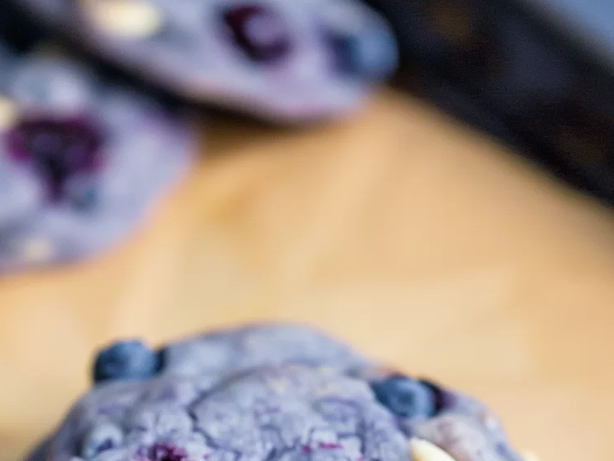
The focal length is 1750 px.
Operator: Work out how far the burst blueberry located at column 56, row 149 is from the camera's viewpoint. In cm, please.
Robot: That's 32.2cm.
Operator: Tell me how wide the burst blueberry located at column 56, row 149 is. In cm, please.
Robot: I'd estimate 1.8cm.
